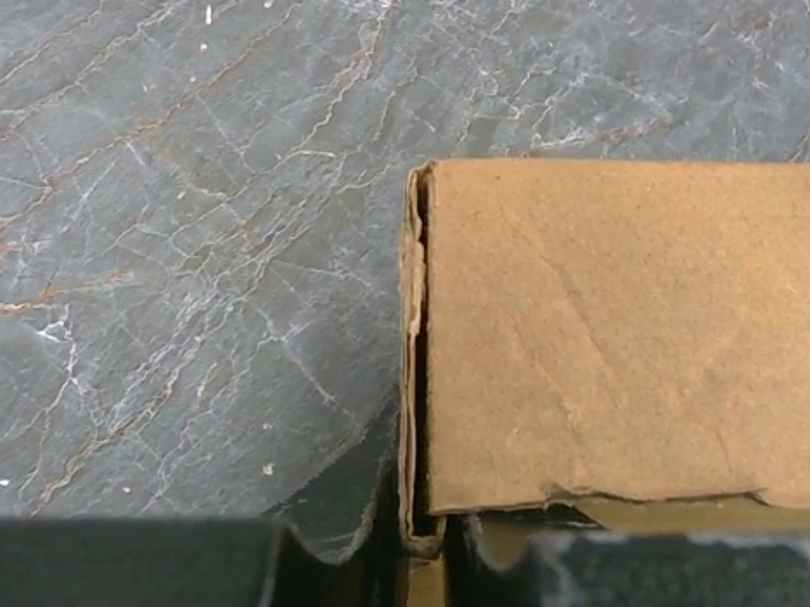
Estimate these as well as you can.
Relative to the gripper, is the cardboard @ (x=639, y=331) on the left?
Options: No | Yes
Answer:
No
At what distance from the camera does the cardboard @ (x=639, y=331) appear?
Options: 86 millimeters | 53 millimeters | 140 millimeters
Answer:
86 millimeters
